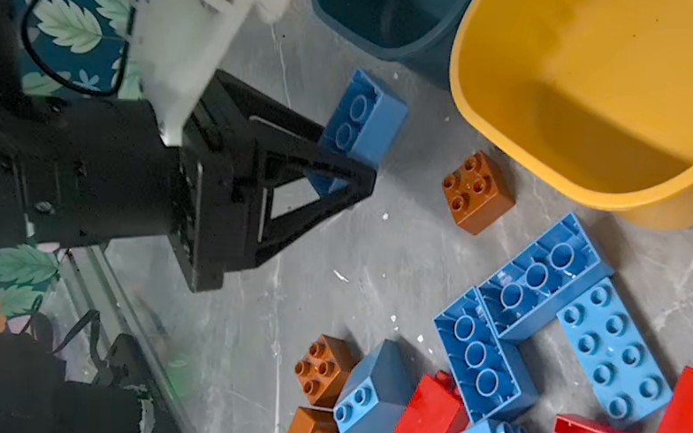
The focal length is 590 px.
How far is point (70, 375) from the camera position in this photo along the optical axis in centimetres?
68.5

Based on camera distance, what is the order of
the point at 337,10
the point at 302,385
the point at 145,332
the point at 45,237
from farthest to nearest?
the point at 145,332
the point at 337,10
the point at 302,385
the point at 45,237

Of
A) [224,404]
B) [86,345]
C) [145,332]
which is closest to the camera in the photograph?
[224,404]

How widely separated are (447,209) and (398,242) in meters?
0.042

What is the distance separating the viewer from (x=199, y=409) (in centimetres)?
50.5

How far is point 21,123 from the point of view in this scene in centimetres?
23.2

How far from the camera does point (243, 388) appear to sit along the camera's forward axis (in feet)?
1.538

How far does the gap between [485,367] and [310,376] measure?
137mm

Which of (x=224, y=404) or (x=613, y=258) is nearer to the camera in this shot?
(x=613, y=258)

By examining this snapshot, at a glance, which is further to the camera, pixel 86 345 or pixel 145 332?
pixel 86 345

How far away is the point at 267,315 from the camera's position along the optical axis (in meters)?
0.478

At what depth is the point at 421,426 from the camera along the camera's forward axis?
1.037 ft

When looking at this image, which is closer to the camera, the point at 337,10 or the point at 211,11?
the point at 211,11

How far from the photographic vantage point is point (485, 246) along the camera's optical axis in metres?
0.345

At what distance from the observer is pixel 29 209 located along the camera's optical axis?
0.260m

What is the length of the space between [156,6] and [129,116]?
0.049 m

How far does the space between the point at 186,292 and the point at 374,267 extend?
0.241 meters

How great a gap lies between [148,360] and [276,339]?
0.191 metres

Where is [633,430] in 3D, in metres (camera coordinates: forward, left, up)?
(0.247, -0.132, -0.092)

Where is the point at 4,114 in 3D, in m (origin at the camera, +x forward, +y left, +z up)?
(0.220, 0.109, 0.029)

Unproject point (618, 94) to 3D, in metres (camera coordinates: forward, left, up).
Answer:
(0.308, -0.146, 0.060)

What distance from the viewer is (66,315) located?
76.2cm

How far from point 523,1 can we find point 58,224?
242mm
